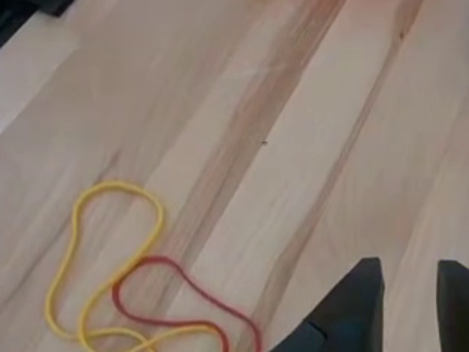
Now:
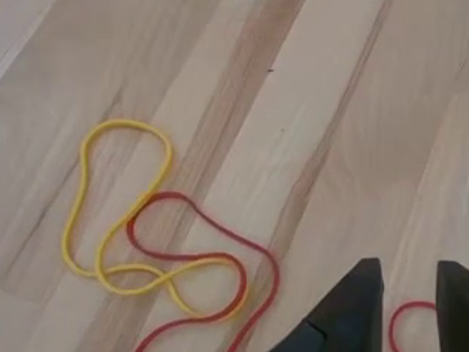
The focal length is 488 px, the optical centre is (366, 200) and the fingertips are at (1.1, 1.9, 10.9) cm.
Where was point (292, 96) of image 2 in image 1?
[283, 169]
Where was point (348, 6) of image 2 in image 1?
[341, 86]
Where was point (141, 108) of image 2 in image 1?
[136, 171]
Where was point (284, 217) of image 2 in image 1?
[269, 287]
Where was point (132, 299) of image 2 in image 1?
out of view
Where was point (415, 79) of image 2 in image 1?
[402, 159]
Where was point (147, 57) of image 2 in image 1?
[146, 123]
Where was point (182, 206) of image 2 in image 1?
[170, 271]
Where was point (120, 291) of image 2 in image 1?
out of view
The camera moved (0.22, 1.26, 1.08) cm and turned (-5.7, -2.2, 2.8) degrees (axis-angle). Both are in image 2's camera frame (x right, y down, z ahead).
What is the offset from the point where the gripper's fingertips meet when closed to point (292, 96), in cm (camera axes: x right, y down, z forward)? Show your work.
Match in image 1: (283, 169)
Lens distortion: small
Without the rotation = (283, 169) rotated by (5.7, 2.2, -2.8) degrees = (299, 124)
Parallax in y = 124 - 96 = 28 px
Pixels from centre = 124 - 200 = -76 px
Depth = (focal length · move down - pixels from centre · move ahead) / parallax = (488 · 1.26 - (-76) · 1.08) / 28 = (614.88 - (-82.08)) / 28 = 696.96 / 28 = 24.9 cm
Right of the camera = (x - centre x) · depth / focal length = (292 - 366) · 24.9 / 488 = -3.8 cm
Down from the camera = (y - centre y) · depth / focal length = (96 - 200) · 24.9 / 488 = -5.3 cm
Offset = (right, down, depth) - fingertips = (-3.8, -5.3, 24.9) - (1.1, 1.9, 10.9) = (-4.9, -7.2, 14.0) cm
If I closed now, would that point be between the fingertips? no
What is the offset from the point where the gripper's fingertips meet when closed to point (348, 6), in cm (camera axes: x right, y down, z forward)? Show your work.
Match in image 1: (341, 86)
Lens distortion: small
Without the rotation = (341, 86) rotated by (5.7, 2.2, -2.8) degrees = (352, 35)
Parallax in y = 35 - 6 = 29 px
Pixels from centre = 35 - 200 = -165 px
Depth = (focal length · move down - pixels from centre · move ahead) / parallax = (488 · 1.26 - (-165) · 1.08) / 29 = (614.88 - (-178.2)) / 29 = 793.08 / 29 = 27.3 cm
Right of the camera = (x - centre x) · depth / focal length = (348 - 366) · 27.3 / 488 = -1.0 cm
Down from the camera = (y - centre y) · depth / focal length = (6 - 200) · 27.3 / 488 = -10.9 cm
Offset = (right, down, depth) - fingertips = (-1.0, -10.9, 27.3) - (1.1, 1.9, 10.9) = (-2.1, -12.8, 16.4) cm
If I closed now, would that point be between the fingertips? no
